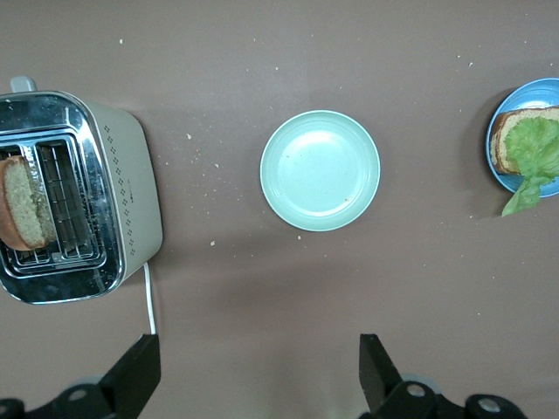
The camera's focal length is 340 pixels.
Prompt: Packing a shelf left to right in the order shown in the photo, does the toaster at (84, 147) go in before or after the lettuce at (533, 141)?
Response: before

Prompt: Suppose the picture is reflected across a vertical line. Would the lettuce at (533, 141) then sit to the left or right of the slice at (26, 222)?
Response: left

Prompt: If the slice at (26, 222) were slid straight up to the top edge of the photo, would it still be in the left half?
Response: yes

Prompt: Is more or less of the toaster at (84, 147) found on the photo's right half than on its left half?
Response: less

